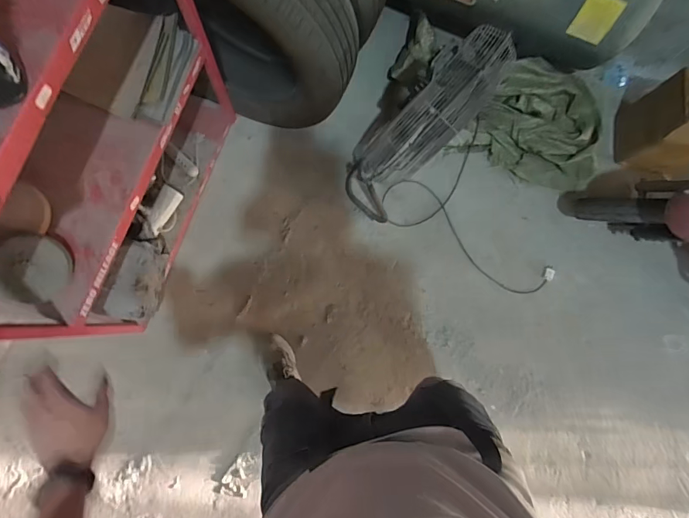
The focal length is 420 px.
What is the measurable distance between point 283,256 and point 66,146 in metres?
0.66

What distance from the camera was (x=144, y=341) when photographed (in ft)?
4.20

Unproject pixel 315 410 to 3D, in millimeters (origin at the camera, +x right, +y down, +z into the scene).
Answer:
(-47, 245, 679)

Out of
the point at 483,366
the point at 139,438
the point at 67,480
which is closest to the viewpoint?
the point at 67,480

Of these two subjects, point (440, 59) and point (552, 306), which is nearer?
point (440, 59)

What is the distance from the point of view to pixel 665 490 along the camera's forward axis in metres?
1.41

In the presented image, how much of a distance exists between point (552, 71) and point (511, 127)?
0.20 m

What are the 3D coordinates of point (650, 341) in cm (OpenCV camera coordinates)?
(105.2, 28.3, 144.7)

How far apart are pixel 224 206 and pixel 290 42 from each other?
1.987ft

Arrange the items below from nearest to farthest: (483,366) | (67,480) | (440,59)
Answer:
1. (67,480)
2. (440,59)
3. (483,366)

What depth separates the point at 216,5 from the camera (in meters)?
1.17

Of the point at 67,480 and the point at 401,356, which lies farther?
the point at 401,356

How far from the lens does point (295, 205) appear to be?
4.572 feet

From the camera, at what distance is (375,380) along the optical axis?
133.8 cm

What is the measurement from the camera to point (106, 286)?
3.658 feet

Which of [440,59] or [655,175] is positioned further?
[655,175]

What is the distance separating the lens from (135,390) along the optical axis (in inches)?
49.53

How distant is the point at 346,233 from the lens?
54.74 inches

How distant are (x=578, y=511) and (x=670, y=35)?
1526mm

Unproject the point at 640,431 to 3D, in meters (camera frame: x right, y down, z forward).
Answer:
(0.986, 0.574, 1.409)

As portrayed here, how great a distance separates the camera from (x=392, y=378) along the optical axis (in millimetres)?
1345

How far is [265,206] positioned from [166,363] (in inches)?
22.74

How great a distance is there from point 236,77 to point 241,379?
0.98 meters
